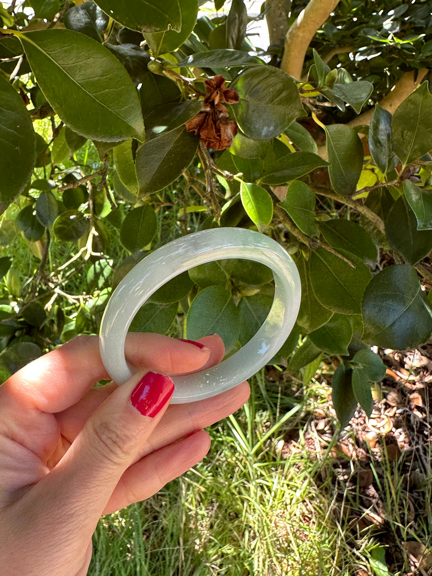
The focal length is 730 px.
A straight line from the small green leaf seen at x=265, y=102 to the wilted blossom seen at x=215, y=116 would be 3.0 cm long.
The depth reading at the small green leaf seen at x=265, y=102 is 37.3 cm.
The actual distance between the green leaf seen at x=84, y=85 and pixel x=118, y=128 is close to 2.6 cm.
